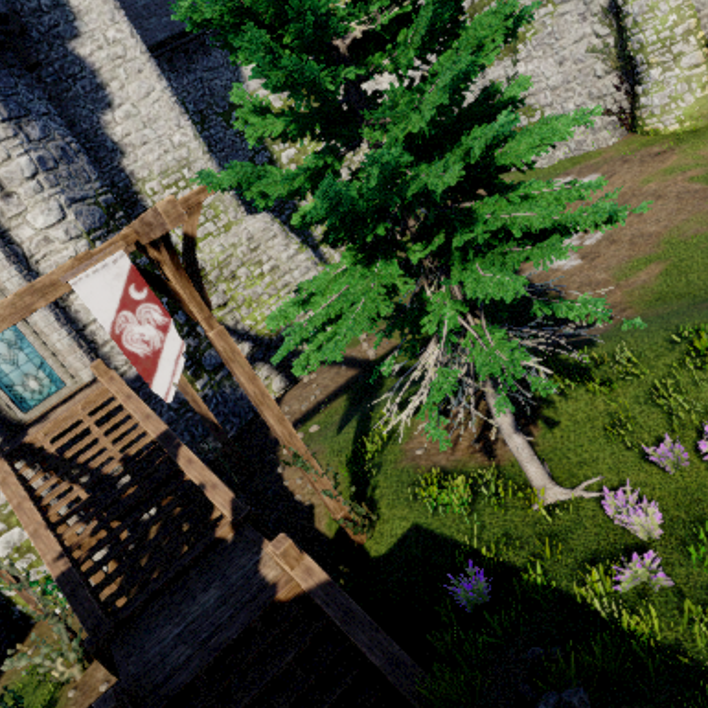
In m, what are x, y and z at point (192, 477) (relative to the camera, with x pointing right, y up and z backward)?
(-3.28, -2.53, -11.83)

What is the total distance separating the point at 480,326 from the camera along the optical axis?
8190mm

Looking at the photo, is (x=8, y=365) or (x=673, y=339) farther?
(x=8, y=365)

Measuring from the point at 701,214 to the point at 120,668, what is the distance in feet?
62.1

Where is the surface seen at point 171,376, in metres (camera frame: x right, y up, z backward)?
(-2.61, -0.34, -8.46)

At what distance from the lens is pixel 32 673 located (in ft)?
48.6

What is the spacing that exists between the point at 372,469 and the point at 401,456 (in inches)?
36.6

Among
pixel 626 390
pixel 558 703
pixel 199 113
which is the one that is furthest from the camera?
pixel 199 113

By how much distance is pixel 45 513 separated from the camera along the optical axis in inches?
476

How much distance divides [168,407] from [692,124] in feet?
72.2

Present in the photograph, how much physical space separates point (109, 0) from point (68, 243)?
9220 millimetres

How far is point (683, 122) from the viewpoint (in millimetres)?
23144

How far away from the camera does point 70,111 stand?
1976cm

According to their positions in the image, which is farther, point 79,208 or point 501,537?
point 79,208

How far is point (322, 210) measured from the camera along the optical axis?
6.50 meters

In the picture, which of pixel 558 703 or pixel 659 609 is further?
pixel 659 609

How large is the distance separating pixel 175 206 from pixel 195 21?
215 cm

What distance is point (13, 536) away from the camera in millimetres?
16355

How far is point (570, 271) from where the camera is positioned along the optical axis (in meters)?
18.5

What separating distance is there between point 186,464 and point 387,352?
9118 millimetres

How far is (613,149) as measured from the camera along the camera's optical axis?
24.8 meters

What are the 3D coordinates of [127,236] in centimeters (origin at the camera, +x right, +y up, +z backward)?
(-319, 163, -846)

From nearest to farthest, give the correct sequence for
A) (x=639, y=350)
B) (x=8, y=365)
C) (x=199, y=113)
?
(x=639, y=350) → (x=8, y=365) → (x=199, y=113)
